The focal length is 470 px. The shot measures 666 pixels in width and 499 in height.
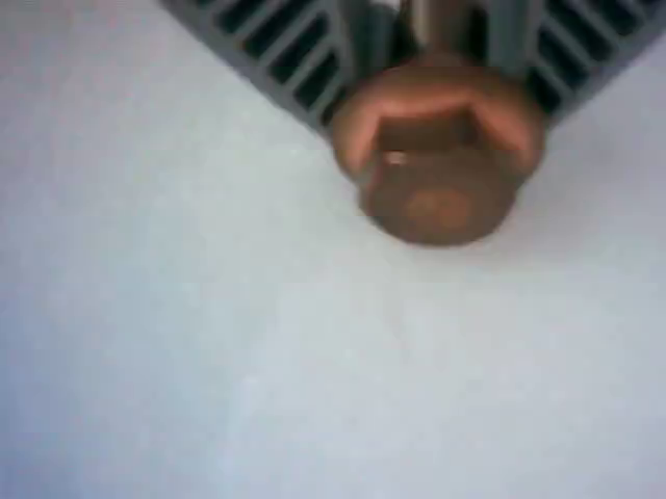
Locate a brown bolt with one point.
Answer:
(437, 166)

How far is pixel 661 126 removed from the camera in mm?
109

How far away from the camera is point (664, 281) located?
13.5cm
